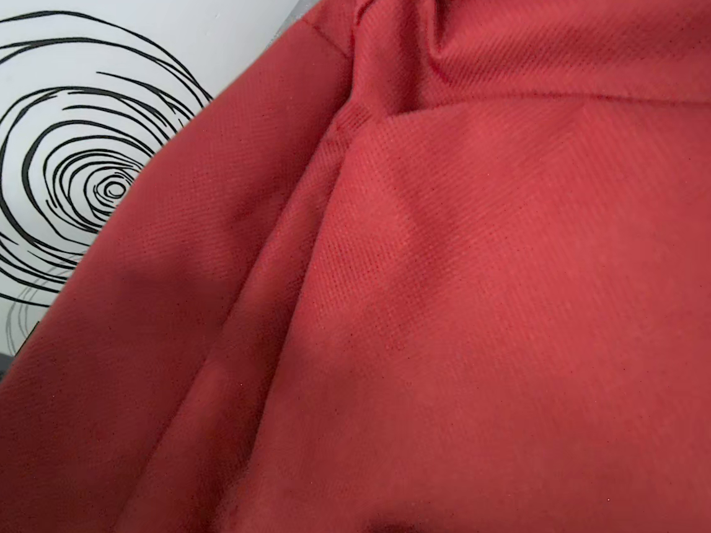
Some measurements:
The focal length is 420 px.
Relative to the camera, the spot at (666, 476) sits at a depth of 7.0 cm.
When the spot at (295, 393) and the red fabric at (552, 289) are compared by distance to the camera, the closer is the red fabric at (552, 289).
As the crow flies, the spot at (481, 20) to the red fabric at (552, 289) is 6.9 cm.
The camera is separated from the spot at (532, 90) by 10.3 cm.
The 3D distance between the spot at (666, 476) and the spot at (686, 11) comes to 8.1 cm.
